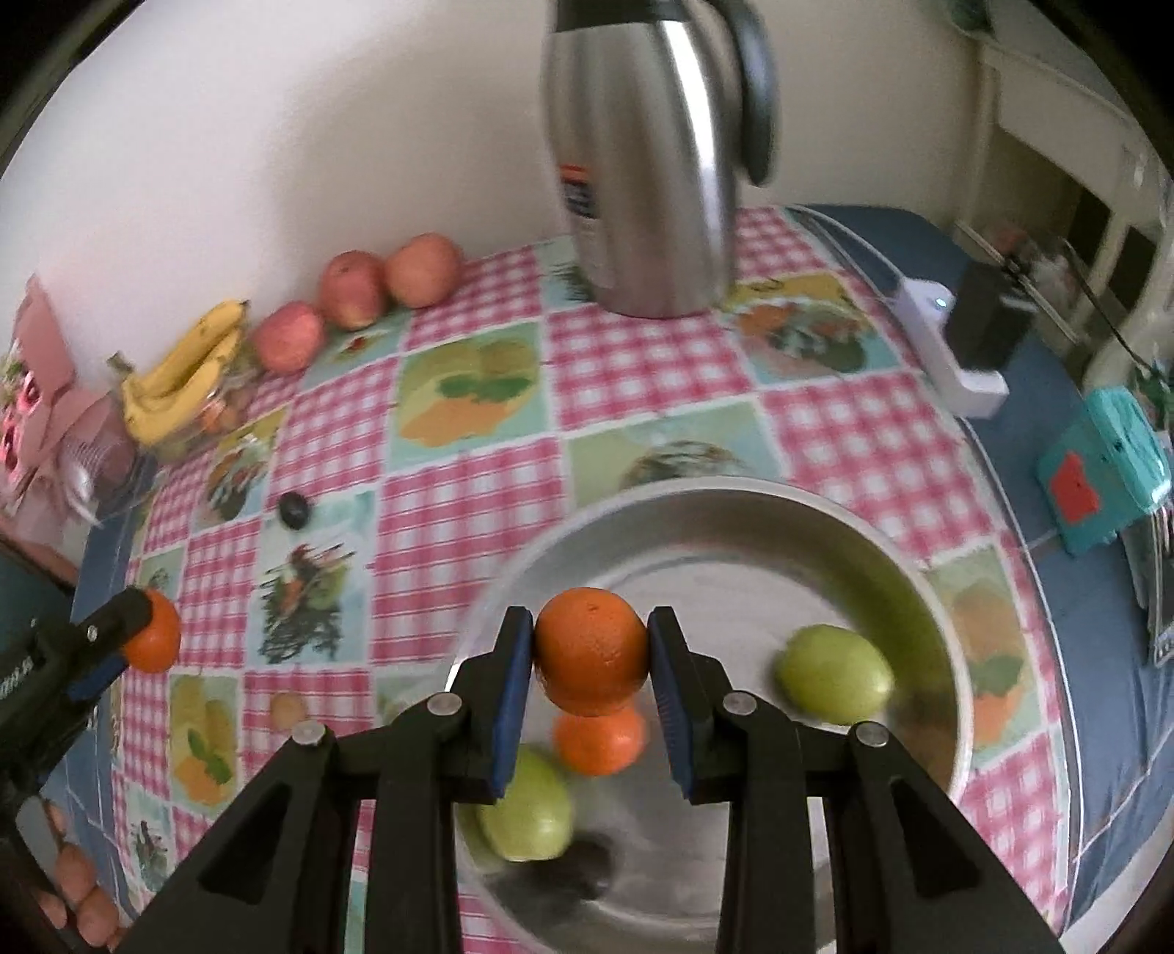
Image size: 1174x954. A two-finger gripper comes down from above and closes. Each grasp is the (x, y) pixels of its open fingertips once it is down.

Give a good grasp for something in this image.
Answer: [[283, 542], [316, 488]]

